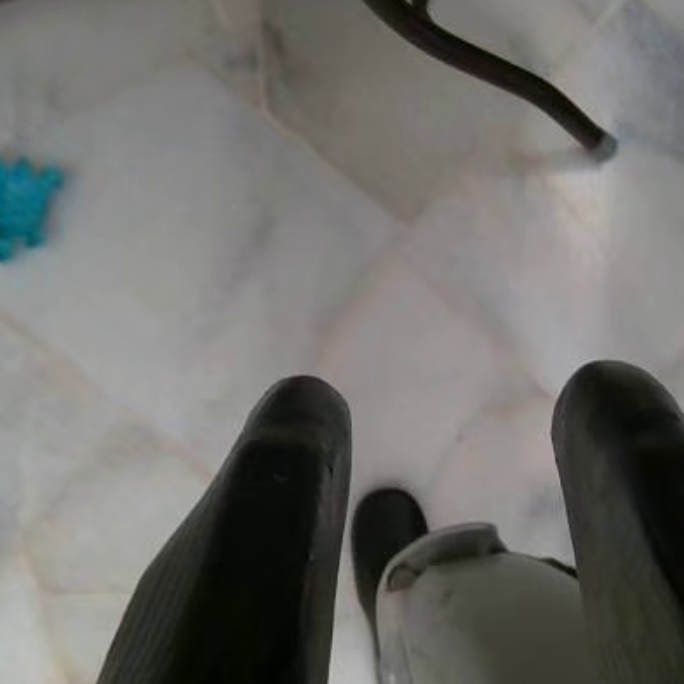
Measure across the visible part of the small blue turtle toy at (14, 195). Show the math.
True size ≈ 9.1 cm
Opposite edges: (2, 261), (22, 158)
Apparent size = √((22 − 2)² + (261 − 158)²) = 105 px
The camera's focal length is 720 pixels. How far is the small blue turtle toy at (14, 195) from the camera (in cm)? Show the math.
Distance = focal length × true size / apparent size = 720 × 9.1 / 105 = 62.4 cm
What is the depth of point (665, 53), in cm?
72.6
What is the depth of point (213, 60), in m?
0.667
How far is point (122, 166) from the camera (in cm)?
64.7
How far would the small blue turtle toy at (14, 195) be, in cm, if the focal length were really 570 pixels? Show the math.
Distance = focal length × true size / apparent size = 570 × 9.1 / 105 = 49.4 cm
